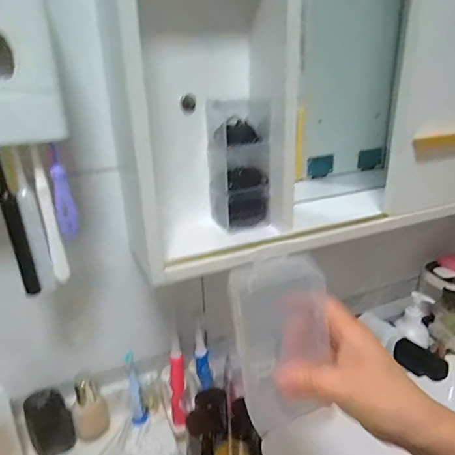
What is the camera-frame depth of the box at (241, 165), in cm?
50.6
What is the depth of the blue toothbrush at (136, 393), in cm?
58.4
